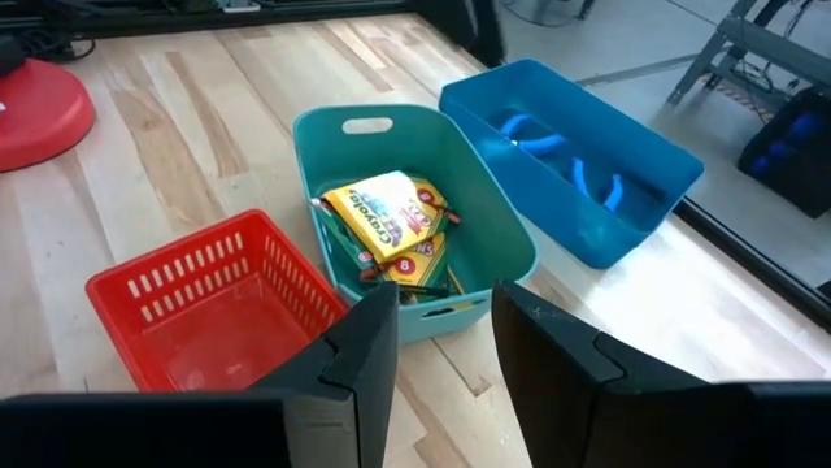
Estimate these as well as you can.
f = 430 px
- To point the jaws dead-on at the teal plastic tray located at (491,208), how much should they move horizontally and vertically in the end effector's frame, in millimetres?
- Right 54 mm and down 51 mm.
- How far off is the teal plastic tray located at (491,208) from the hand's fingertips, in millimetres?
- 255 mm.
